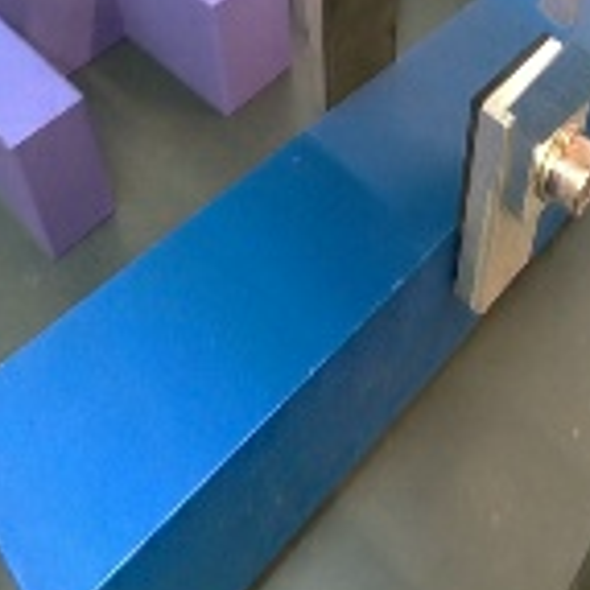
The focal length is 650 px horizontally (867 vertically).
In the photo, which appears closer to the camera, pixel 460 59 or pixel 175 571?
pixel 175 571

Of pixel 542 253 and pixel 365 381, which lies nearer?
pixel 365 381

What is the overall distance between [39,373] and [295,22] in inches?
5.73

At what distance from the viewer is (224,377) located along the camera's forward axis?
12.5 centimetres

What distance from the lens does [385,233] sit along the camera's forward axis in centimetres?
14.2

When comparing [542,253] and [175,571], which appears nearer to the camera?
[175,571]

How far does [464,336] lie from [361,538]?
0.144ft

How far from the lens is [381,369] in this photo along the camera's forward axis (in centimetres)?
14.6

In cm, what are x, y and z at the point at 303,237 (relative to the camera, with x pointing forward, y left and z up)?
(14.3, -0.2, 0.9)

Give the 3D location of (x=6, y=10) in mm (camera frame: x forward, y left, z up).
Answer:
(203, 84, 63)

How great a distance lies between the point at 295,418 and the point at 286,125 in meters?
0.10

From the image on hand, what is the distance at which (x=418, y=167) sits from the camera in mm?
153

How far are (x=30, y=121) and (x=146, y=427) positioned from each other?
0.08m

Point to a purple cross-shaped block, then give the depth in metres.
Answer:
[109,22], 0.229 metres

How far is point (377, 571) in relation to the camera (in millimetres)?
135

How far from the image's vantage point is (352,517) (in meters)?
0.14

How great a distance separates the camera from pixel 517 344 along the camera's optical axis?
16.1 centimetres

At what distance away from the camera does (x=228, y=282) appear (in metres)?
0.14
